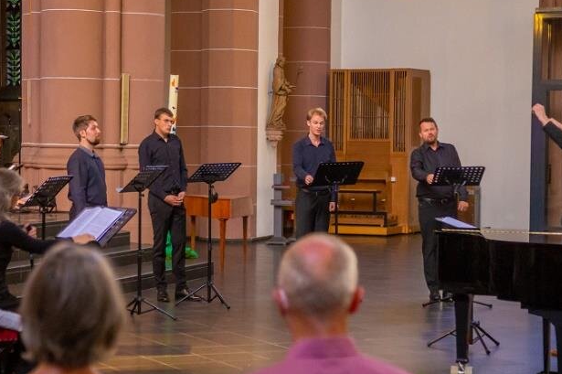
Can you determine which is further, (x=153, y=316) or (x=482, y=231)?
(x=153, y=316)

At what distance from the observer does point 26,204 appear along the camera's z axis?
343 inches

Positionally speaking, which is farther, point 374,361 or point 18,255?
point 18,255

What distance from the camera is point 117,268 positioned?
485 inches

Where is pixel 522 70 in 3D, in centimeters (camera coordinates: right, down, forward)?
(353, -170, 1833)

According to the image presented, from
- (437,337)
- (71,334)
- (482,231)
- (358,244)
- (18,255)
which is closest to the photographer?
(71,334)

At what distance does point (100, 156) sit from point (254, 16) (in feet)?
12.8

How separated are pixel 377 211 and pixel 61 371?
51.1ft

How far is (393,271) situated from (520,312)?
113 inches

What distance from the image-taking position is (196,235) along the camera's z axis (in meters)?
16.6

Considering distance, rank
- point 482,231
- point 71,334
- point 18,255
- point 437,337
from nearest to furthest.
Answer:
point 71,334
point 482,231
point 437,337
point 18,255

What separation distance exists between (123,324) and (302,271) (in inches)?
15.8

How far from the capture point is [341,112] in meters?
18.6

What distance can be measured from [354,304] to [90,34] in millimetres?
11314

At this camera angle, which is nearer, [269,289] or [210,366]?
[210,366]

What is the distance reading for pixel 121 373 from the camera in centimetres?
793

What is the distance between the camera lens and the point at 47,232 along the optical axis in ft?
40.1

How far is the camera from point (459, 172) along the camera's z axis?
10.7 meters

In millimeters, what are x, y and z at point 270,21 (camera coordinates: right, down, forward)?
(-139, -2278, 17137)

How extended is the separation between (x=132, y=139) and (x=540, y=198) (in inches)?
269

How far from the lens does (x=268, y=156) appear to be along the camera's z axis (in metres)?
17.2

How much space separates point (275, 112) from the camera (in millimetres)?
17009

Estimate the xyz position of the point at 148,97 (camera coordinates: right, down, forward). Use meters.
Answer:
(-1.50, -1.01, 14.02)
